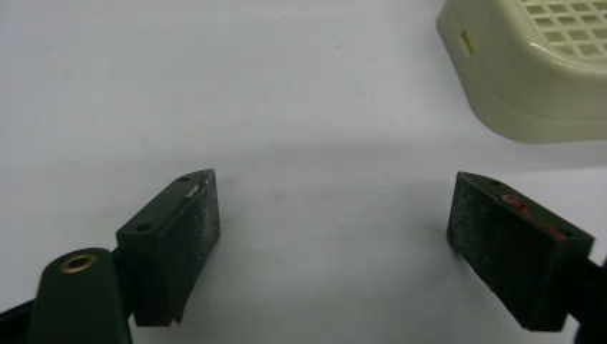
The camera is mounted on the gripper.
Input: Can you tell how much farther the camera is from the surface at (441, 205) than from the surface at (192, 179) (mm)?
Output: About 24mm further away.
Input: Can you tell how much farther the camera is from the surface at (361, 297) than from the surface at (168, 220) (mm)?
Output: About 29mm further away.
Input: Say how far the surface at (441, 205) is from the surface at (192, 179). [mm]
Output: The distance is about 81mm.
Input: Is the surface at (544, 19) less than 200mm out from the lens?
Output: Yes.
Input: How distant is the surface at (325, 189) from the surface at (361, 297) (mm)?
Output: I'd say 37mm.
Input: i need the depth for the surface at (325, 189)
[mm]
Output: Maybe 109mm.
